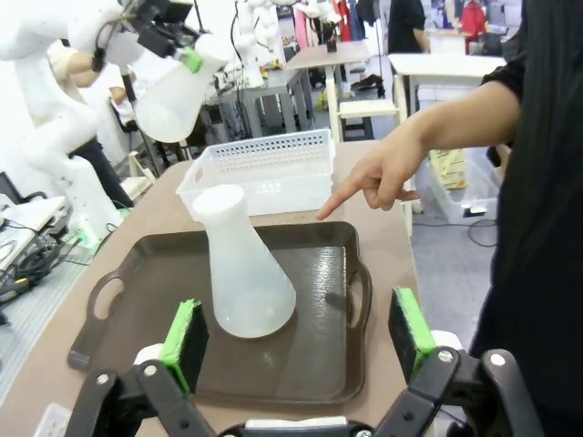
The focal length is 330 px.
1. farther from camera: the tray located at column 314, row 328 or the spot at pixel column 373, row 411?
tray located at column 314, row 328
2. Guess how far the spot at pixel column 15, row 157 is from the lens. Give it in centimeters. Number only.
193.5
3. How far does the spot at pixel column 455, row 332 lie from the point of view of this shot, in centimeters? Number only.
124.7
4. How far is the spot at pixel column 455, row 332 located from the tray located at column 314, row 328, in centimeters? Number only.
114.9
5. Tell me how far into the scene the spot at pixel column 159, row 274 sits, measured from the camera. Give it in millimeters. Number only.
509
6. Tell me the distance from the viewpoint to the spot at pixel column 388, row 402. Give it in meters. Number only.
0.284
